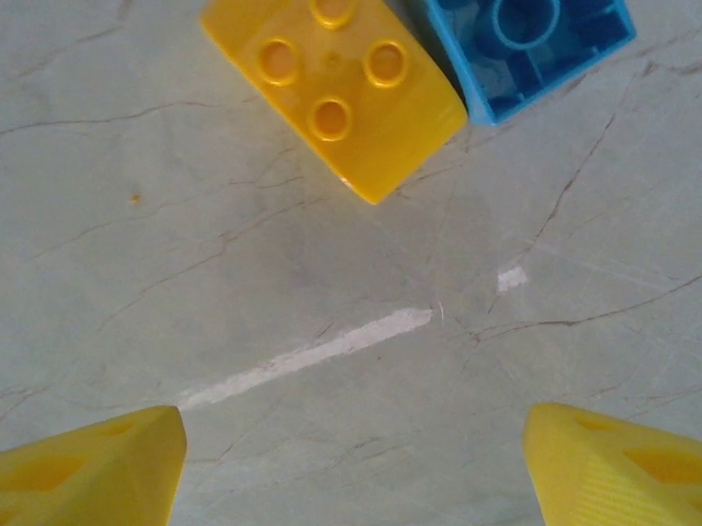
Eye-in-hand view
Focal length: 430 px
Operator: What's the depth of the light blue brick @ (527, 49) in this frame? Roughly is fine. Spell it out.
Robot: Nine centimetres.
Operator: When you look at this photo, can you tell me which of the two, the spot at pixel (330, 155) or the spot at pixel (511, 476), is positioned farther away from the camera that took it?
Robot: The spot at pixel (511, 476).
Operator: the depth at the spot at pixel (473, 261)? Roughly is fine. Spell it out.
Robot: Twelve centimetres.
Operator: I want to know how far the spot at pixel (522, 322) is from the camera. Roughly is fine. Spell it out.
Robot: Thirteen centimetres.
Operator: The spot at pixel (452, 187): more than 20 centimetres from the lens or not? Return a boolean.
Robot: False
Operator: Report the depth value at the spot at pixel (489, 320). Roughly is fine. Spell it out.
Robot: Thirteen centimetres.
